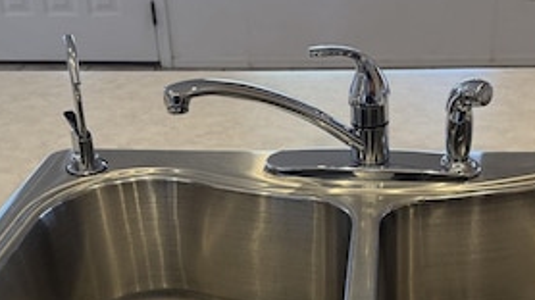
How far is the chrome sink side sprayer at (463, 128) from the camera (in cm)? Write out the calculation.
Endpoints: (474, 78), (455, 176)
Real size ≈ 12.4 cm
Size in pixels = √((474 − 455)² + (176 − 78)²) = 100 px
Focal length ≈ 870 px
Depth = focal length × real size / size in pixels = 870 × 12.4 / 100 = 107.9 cm
